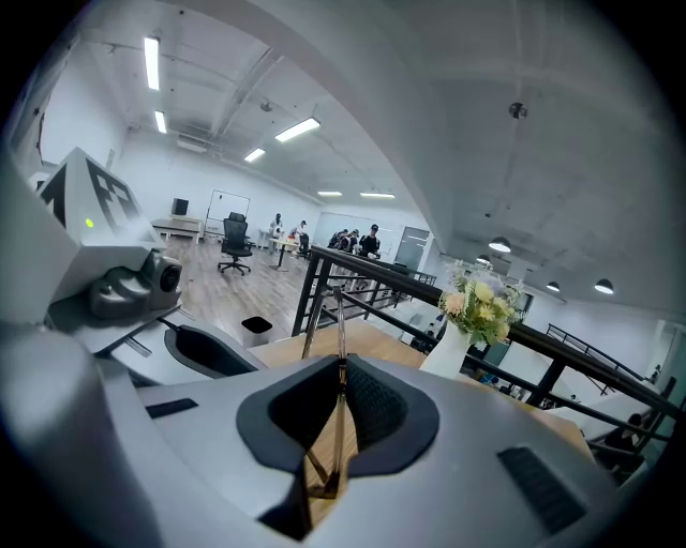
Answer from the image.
Question: Give me the range from the camera to the spot at pixel column 269, row 316. Answer in a sentence.
Answer: Relative to the camera, the spot at pixel column 269, row 316 sits at a depth of 1.9 m.

Question: Estimate the camera's range to the spot at pixel column 438, row 206. Answer in a sentence.
Answer: Relative to the camera, the spot at pixel column 438, row 206 sits at a depth of 2.7 m.

Question: what's the real distance the spot at pixel column 269, row 316 to the spot at pixel column 309, row 224
Answer in a sentence.
Answer: The 3D distance between the spot at pixel column 269, row 316 and the spot at pixel column 309, row 224 comes to 4.2 m.

Question: If you measured straight from the spot at pixel column 441, row 248 to the spot at pixel column 438, row 206 with a ruler, what would you get? Answer in a sentence.
Answer: Measured in 3D, the distance from the spot at pixel column 441, row 248 to the spot at pixel column 438, row 206 is 2.7 m.

